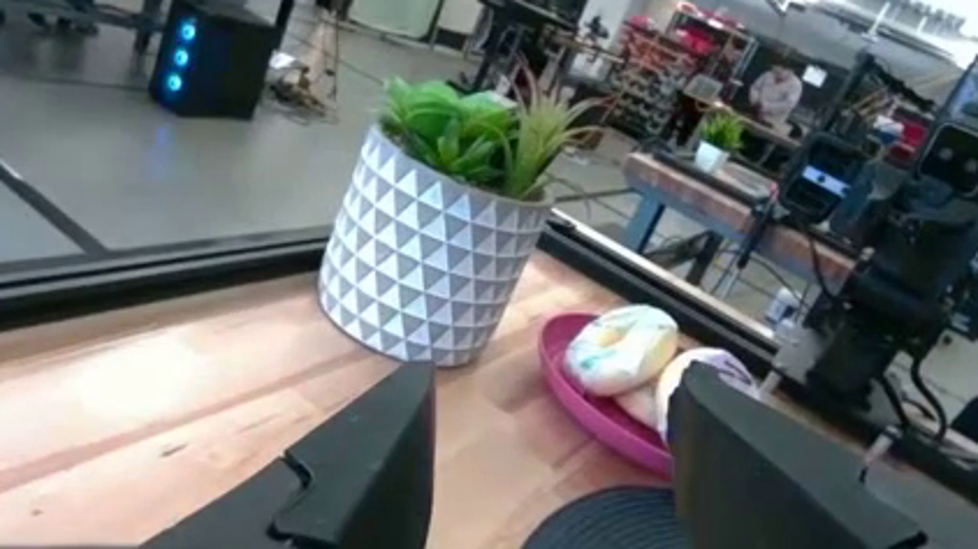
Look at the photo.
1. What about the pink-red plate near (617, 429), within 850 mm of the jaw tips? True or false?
true
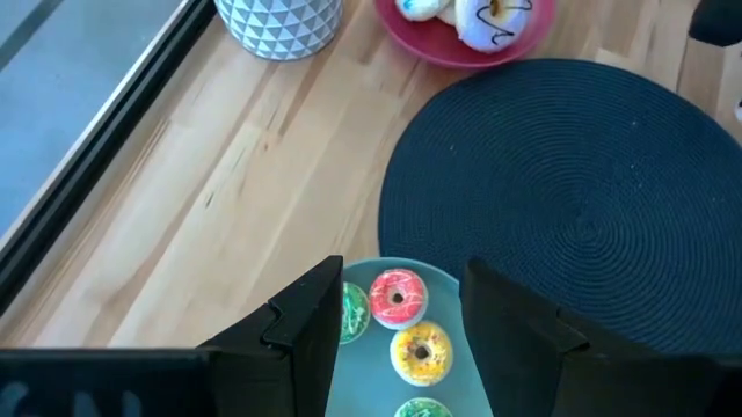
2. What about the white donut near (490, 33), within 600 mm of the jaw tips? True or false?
true
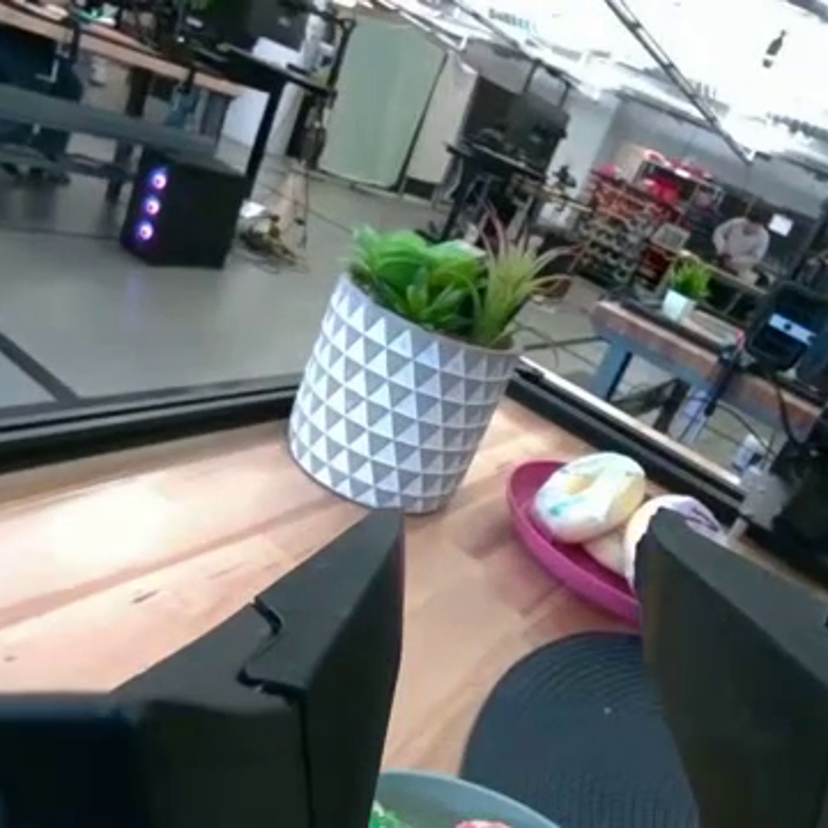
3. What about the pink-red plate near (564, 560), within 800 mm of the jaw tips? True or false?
true
